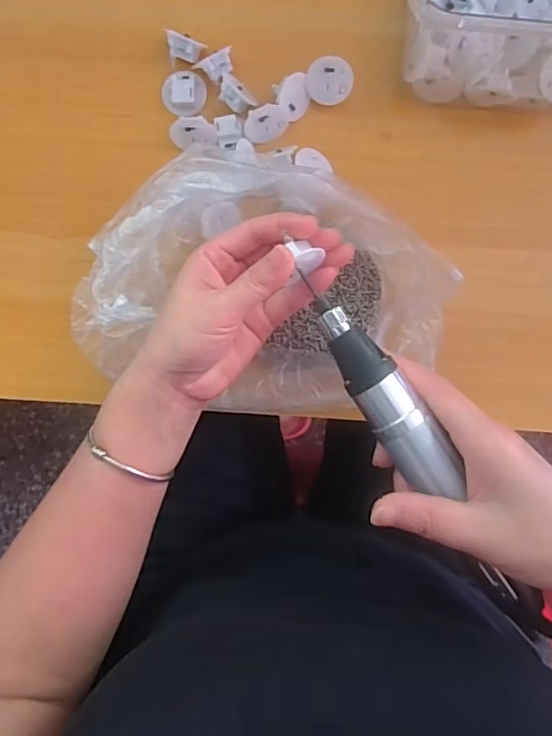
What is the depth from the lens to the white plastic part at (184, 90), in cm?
39.2
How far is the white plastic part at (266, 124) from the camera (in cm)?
38.7
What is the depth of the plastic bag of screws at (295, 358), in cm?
36.6
